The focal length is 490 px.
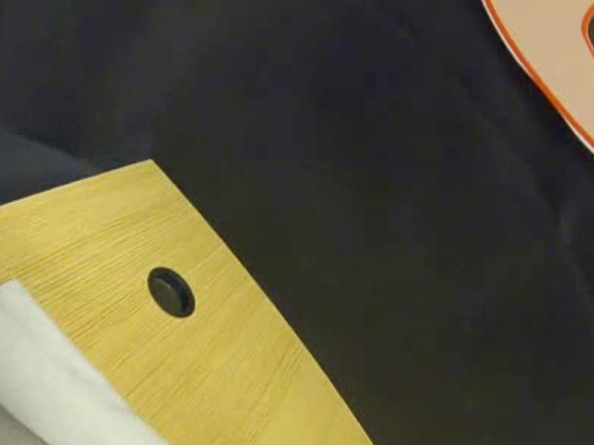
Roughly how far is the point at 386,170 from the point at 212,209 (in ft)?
0.612

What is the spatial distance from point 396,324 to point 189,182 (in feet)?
0.876

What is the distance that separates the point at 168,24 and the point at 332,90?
0.539 ft

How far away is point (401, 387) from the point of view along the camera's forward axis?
19.54 inches

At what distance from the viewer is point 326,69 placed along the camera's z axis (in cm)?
42.2

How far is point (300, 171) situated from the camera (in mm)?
460

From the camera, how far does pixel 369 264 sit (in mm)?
466

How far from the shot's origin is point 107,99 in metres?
0.456

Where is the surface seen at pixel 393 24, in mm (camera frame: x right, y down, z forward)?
(104, -193, 389)

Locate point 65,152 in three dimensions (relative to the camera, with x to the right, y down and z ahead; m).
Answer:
(-0.250, -0.097, 0.487)

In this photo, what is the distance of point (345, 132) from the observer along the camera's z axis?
436mm

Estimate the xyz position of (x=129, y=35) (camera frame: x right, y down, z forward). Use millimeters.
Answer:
(-139, -211, 418)

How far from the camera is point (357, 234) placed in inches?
18.18

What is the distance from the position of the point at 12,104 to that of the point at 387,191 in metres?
0.399

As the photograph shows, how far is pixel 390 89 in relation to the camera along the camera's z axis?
1.350 feet

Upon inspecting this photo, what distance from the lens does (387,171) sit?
0.436 meters

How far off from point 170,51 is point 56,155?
191mm

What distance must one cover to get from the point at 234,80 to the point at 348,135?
121mm
